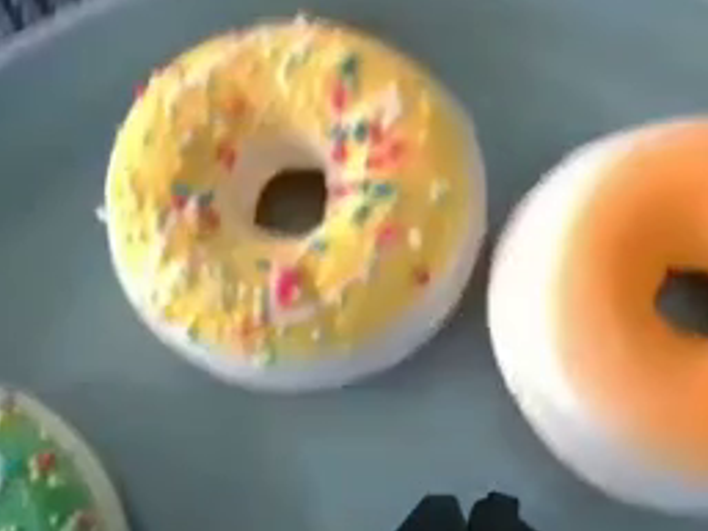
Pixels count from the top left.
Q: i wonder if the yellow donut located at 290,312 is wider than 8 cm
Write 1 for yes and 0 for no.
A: 0
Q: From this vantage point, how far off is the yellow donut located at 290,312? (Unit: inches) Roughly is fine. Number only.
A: 4
